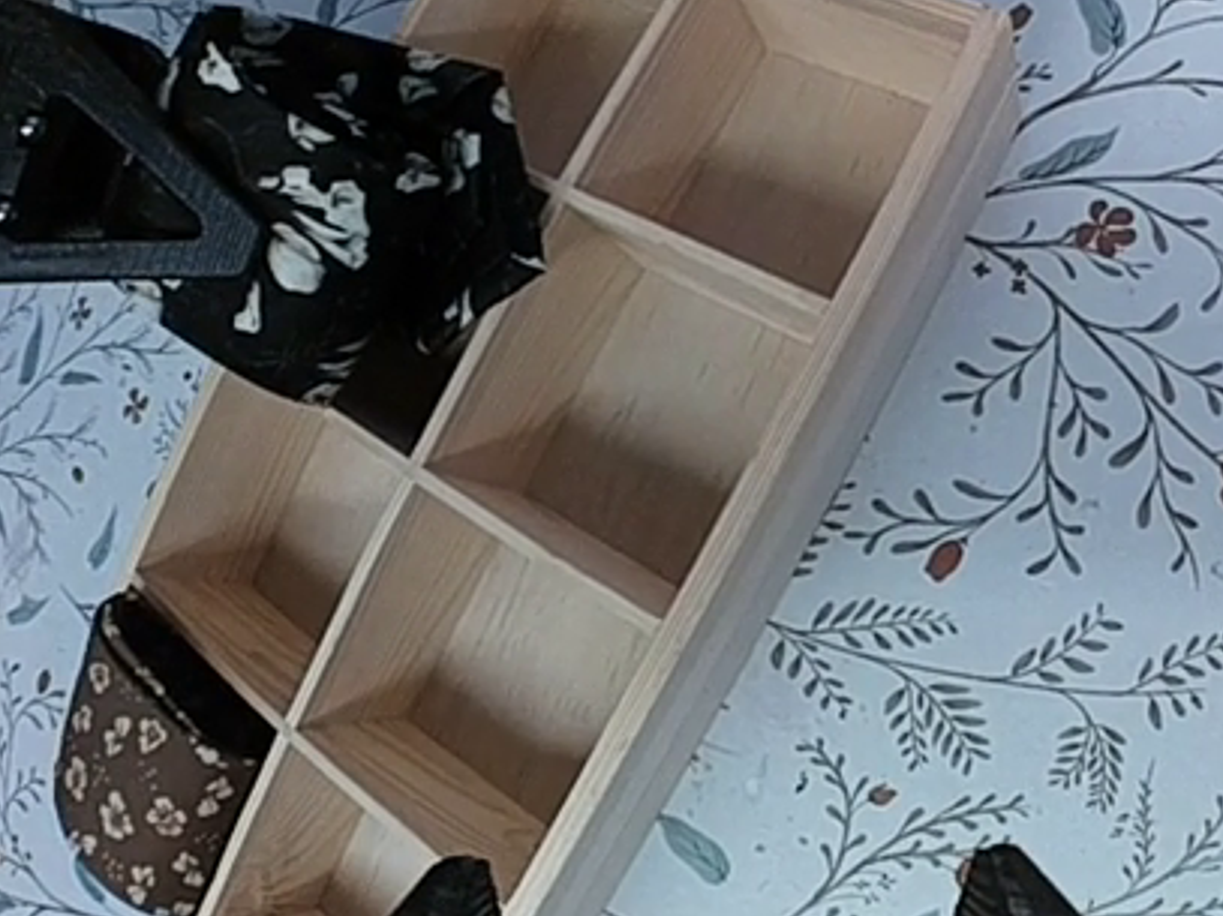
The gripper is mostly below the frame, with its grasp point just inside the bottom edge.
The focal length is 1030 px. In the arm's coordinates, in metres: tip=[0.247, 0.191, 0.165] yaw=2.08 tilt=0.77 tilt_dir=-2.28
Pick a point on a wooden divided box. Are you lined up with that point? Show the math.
Wooden divided box: pixel (491, 584)
Where the gripper would land if lowered vertically: (931, 745)
Gap right in the picture ≈ -0.114 m
Gap up in the picture ≈ 0.043 m
Picture right, in the arm's axes = (cos(yaw), sin(yaw)) = (cos(2.08), sin(2.08)) = (-0.487, 0.873)
Picture up, in the arm's axes = (-sin(yaw), cos(yaw)) = (-0.873, -0.487)
Move = gap right × picture right + gap up × picture up = -0.114 × (-0.487, 0.873) + 0.043 × (-0.873, -0.487) = (0.018, -0.120) m
Target = tip + move = (0.247, 0.191) + (0.018, -0.120) = (0.265, 0.071) m
Length of the move = √(0.018² + (-0.120)²) = 0.121 m
Lined up (within 0.02 m)? 0.121 ≥ 0.02, so no
